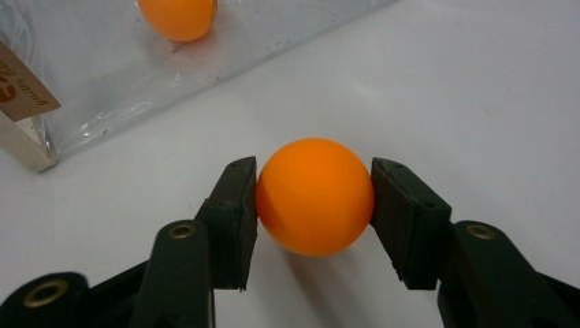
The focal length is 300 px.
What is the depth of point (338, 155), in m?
0.08
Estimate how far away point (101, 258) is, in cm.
12.6
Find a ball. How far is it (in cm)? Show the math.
Location: (315, 198)
Opposite edges: (315, 138), (315, 256)
Size in pixels = 256 - 138 = 118 px
True size ~ 3.2 cm
Distance from the camera = focal length * true size / size in pixels = 300 * 3.2 / 118 = 8.1 cm
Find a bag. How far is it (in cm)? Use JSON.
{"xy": [178, 18], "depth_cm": 15.2}
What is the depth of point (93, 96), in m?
0.16
